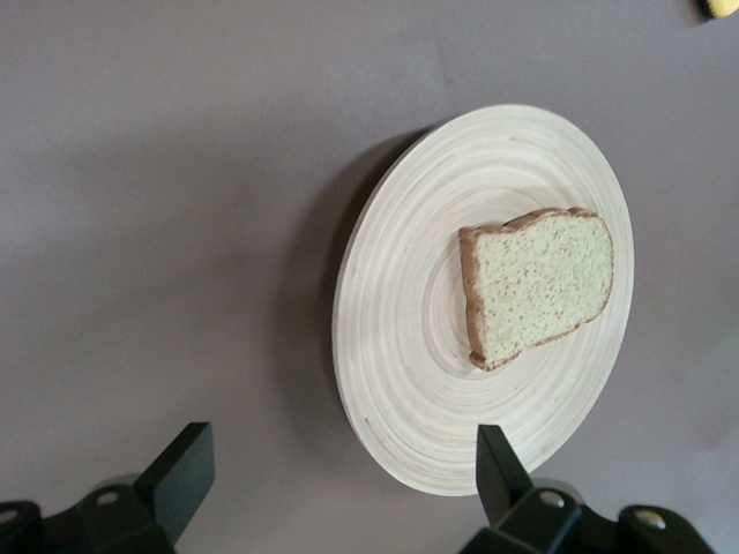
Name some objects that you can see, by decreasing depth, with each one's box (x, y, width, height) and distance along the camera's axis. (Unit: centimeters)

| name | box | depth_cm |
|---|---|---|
| bread slice | [458, 208, 155, 162] | 36.2 |
| round wooden plate | [333, 105, 301, 390] | 33.8 |

